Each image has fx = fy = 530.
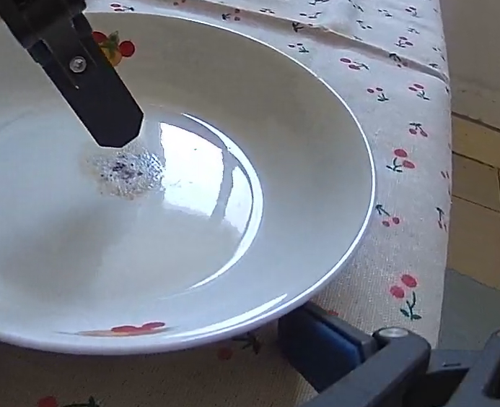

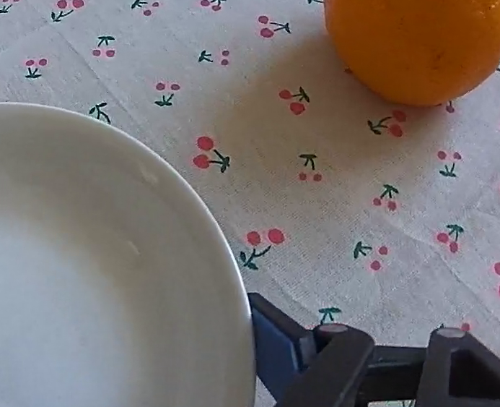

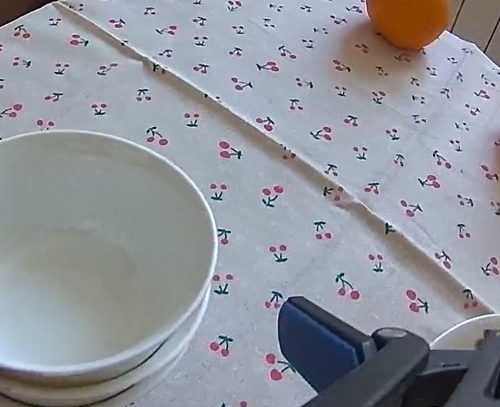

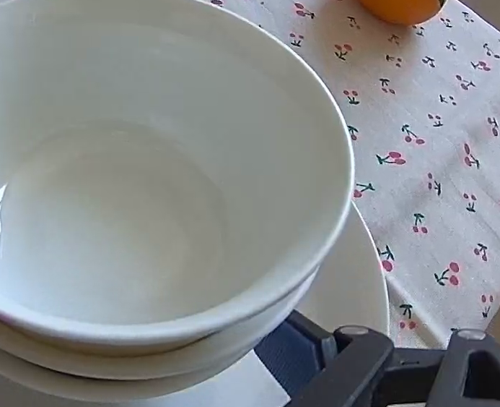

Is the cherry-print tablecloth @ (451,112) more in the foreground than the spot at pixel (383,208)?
No

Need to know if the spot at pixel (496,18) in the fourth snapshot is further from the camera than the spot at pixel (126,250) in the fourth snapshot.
Yes

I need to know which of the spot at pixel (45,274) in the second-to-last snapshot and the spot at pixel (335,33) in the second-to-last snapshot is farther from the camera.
the spot at pixel (335,33) in the second-to-last snapshot

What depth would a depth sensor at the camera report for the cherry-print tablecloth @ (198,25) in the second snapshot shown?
Roughly 238 millimetres.

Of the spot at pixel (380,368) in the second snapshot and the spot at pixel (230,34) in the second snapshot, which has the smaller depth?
Pretty sure it's the spot at pixel (380,368) in the second snapshot.

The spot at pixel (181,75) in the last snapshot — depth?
Its depth is about 146 millimetres.

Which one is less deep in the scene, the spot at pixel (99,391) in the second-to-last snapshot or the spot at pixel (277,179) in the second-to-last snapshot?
I'd say the spot at pixel (99,391) in the second-to-last snapshot.

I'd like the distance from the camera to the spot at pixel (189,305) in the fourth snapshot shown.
Looks like 130 millimetres.

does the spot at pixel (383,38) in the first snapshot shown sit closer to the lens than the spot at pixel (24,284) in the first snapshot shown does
No

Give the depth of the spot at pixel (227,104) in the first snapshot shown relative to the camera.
Roughly 226 millimetres.

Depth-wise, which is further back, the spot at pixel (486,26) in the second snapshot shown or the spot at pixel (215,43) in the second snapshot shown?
I think the spot at pixel (215,43) in the second snapshot shown.

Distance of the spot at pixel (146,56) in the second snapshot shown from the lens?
Roughly 228 millimetres.

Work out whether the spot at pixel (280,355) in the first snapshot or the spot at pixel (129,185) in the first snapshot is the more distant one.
The spot at pixel (129,185) in the first snapshot, by depth.

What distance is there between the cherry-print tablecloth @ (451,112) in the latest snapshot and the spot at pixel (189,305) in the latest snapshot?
Straight line: 272 millimetres.

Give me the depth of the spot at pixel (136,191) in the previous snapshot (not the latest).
About 196 millimetres from the camera.

